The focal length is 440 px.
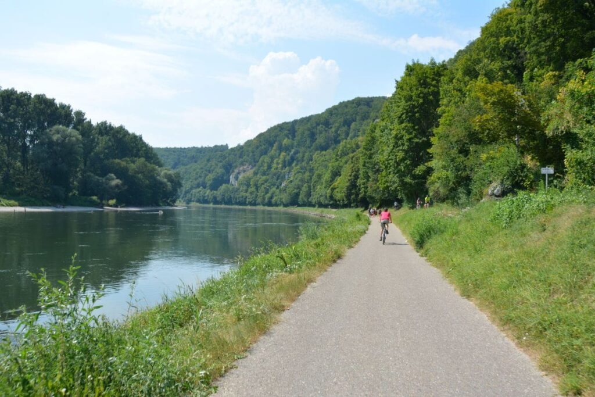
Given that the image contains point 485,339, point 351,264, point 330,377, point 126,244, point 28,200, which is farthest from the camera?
point 28,200

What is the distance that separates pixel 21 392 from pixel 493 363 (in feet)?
16.8

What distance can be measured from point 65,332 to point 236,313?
3314 millimetres

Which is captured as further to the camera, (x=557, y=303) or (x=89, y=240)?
(x=89, y=240)

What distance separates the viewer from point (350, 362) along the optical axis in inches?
216

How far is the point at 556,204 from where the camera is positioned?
40.0 feet

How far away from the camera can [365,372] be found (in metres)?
5.17

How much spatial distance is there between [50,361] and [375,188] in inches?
2359

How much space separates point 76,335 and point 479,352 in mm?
4971

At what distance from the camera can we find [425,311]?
8172 mm

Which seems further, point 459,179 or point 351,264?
point 459,179

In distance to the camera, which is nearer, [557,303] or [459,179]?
[557,303]

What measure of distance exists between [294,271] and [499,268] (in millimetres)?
5365

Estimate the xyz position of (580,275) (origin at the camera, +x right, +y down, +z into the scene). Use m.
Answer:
(4.48, 1.22, 7.05)

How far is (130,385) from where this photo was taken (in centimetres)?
417

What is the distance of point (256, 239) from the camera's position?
3647cm

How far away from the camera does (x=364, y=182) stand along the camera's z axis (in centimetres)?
7131

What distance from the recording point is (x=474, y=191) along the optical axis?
26766 millimetres

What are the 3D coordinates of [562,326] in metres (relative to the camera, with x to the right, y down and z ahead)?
(3.42, 1.65, 5.73)

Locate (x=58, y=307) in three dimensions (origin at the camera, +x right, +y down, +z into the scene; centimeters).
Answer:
(-258, 118, 480)

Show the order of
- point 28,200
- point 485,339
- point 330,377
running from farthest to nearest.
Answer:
point 28,200 → point 485,339 → point 330,377

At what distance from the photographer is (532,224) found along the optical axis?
38.0 feet

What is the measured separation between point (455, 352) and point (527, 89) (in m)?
21.9
